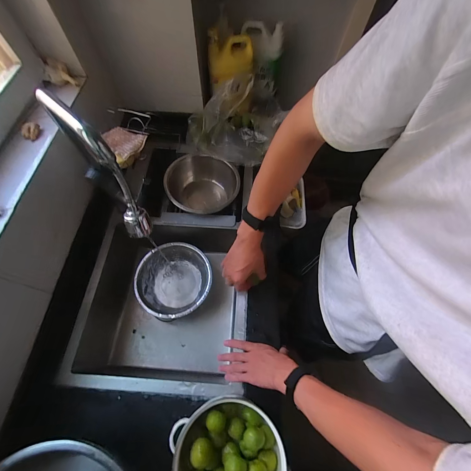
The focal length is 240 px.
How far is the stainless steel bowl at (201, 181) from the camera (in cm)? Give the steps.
Opposite edges: (163, 184), (240, 184)
True size ~ 25.6 cm
Size in pixels = 240 - 163 = 77 px
Depth = focal length * true size / size in pixels = 240 * 25.6 / 77 = 79.8 cm
